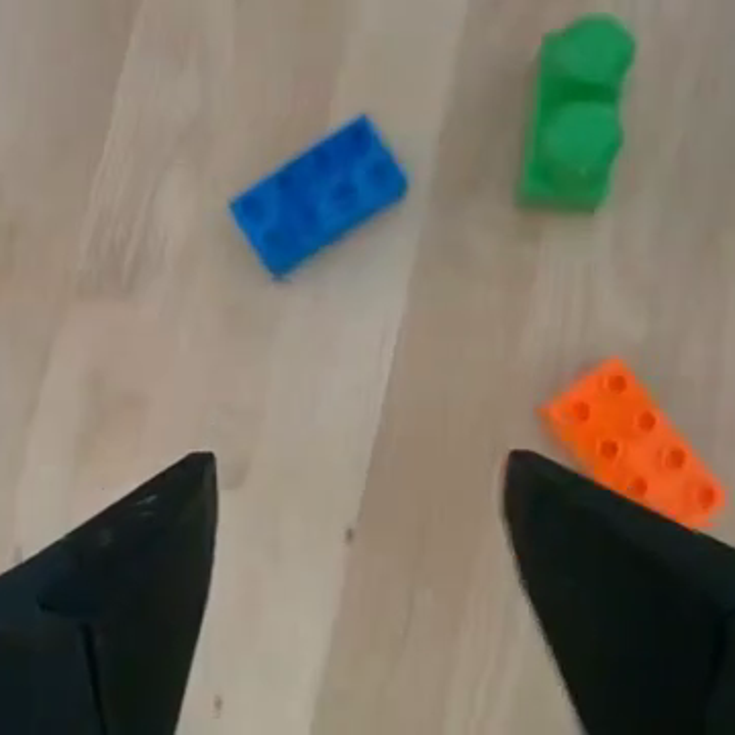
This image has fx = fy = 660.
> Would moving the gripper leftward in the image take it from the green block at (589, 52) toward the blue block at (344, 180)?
yes
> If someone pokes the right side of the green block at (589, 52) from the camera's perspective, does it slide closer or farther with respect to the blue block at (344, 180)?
closer
